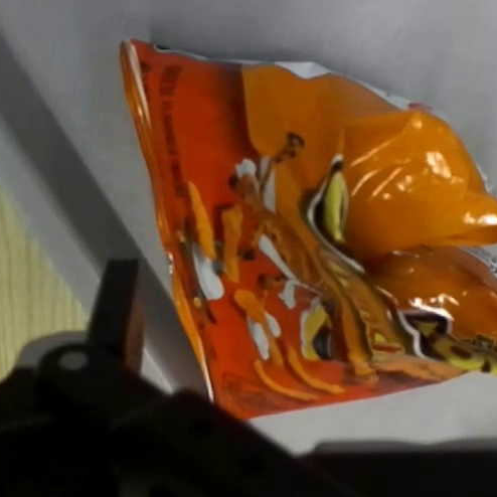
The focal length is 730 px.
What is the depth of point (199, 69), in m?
0.190
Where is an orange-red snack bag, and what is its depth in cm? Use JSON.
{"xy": [295, 250], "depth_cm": 17.4}
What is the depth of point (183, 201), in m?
0.194
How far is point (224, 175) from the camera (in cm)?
18.2
